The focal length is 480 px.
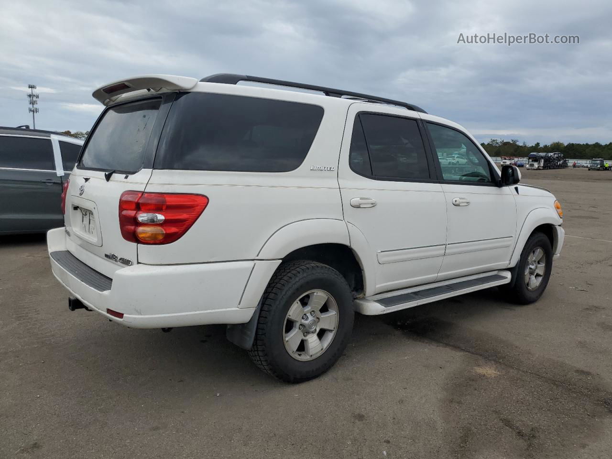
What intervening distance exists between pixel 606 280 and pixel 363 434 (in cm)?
490

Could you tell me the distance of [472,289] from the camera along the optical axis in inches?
165

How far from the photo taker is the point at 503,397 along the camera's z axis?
3.04 m

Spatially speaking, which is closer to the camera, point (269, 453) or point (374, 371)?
point (269, 453)

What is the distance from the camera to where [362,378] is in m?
3.29

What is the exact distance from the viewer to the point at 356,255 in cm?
336

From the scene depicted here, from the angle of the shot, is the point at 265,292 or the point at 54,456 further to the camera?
the point at 265,292

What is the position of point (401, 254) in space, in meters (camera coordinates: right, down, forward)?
(0.72, 0.19, 3.64)

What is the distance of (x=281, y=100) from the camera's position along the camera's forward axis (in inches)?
123

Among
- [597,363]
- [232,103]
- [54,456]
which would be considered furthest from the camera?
[597,363]

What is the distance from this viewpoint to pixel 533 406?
9.64 ft

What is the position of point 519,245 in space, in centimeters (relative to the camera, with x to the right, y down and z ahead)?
(210, 16, 473)

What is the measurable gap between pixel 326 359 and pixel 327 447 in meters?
0.79

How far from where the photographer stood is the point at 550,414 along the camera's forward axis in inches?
112

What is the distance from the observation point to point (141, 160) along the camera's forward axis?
2.78 m

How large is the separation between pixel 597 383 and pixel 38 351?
4.00 meters

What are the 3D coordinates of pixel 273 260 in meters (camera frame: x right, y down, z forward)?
(-0.19, 0.18, 2.88)

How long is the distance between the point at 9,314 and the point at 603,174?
1970 inches

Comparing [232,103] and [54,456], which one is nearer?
[54,456]

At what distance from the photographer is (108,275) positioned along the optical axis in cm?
286

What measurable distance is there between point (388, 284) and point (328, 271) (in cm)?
71

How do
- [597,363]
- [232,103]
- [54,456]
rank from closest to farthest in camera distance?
[54,456], [232,103], [597,363]

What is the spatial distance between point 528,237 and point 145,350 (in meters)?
3.77
